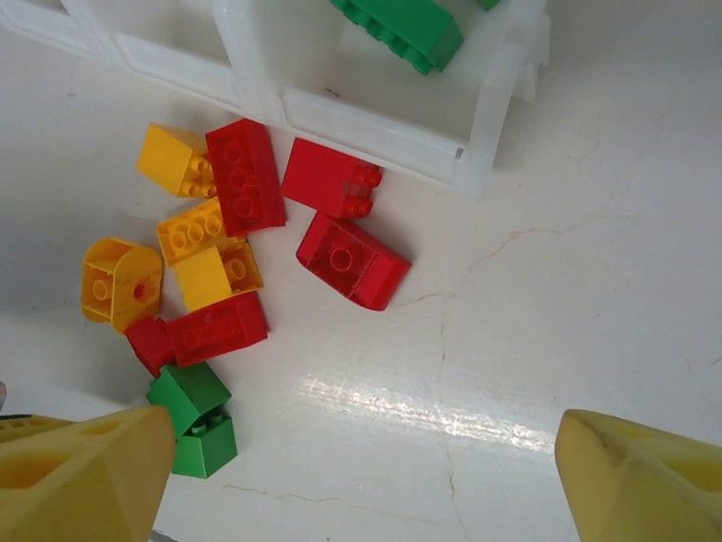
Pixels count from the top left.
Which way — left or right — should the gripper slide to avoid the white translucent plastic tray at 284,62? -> right
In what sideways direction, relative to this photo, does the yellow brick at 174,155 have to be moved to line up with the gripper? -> right
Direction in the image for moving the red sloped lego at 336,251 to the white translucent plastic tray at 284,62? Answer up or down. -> up
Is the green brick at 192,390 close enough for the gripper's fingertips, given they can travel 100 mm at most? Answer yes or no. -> no
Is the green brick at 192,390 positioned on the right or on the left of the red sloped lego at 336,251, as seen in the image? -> left
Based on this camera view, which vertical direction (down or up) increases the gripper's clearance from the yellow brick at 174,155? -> down
